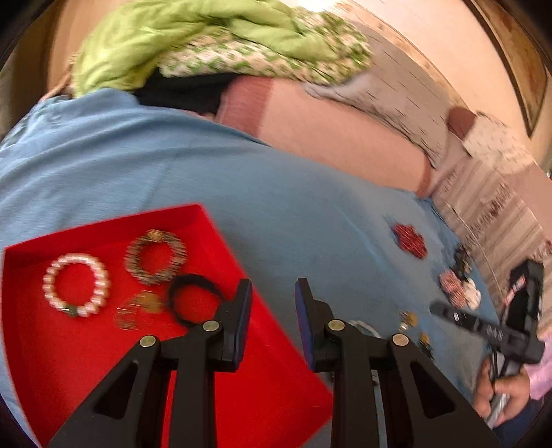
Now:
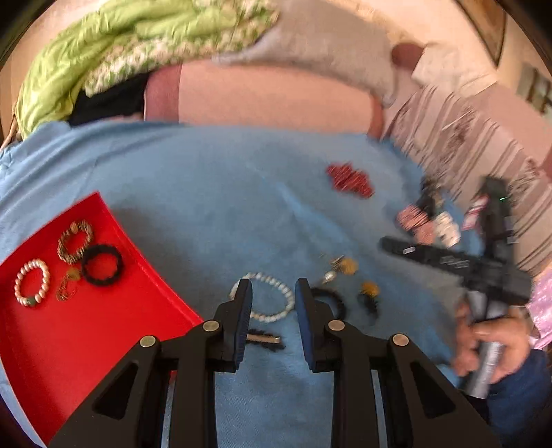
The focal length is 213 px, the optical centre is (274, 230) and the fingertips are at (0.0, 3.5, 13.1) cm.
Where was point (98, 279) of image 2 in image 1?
[188, 322]
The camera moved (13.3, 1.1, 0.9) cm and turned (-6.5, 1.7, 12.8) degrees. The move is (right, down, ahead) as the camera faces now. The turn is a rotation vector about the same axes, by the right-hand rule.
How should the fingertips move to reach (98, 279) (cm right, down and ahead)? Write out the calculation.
Same point in image 1: (188, 322)
Lens distortion: too large to triangulate
Depth ≈ 16.0 cm
Right of the camera ≈ -18.3 cm
Down from the camera ≈ 5.1 cm
Offset = (right, down, depth) - fingertips = (-18.3, 5.1, 16.0) - (0.0, 3.5, 13.1) = (-18.3, 1.6, 2.9) cm
Between the fingers? no
